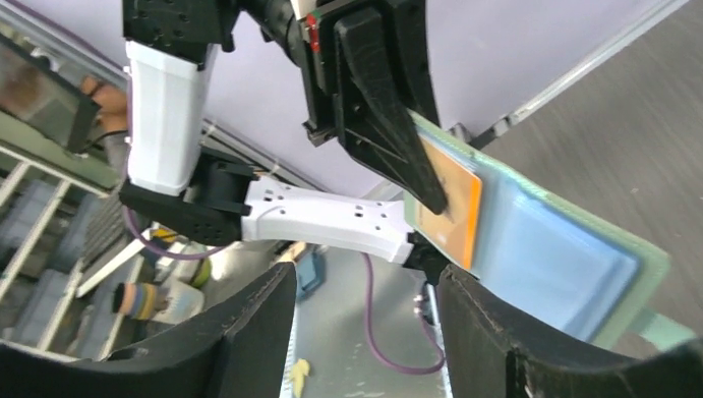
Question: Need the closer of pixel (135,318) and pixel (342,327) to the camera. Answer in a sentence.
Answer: Pixel (342,327) sits closer.

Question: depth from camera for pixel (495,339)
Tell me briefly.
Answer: 80 mm.

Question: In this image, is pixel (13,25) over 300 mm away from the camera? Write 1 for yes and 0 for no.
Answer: 1

